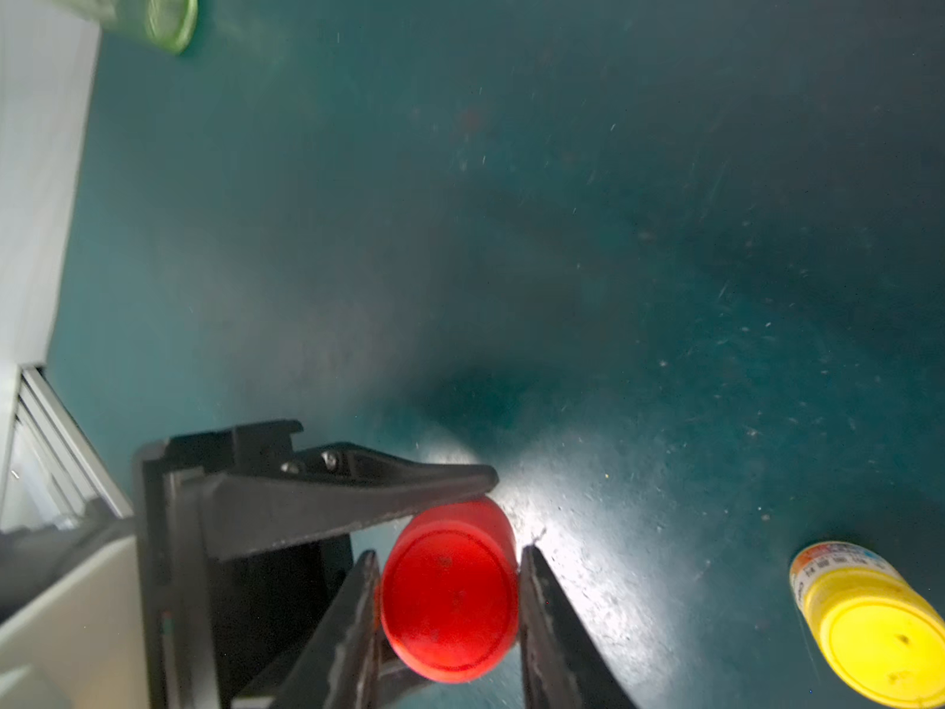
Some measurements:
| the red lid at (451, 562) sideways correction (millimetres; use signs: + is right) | +2 |
